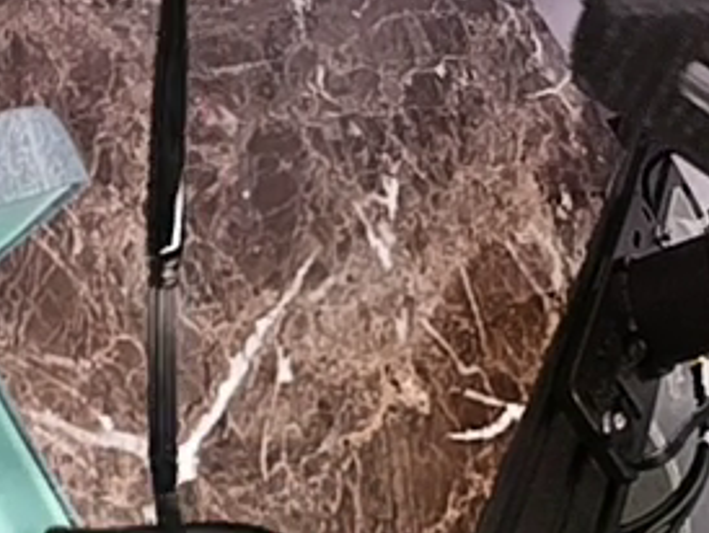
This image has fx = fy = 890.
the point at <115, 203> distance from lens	25.4 centimeters
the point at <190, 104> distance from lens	29.0 centimeters
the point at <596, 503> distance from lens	39.5 centimeters
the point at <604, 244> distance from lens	48.9 centimeters
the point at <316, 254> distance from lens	31.2 centimeters
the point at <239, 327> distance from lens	27.4 centimeters
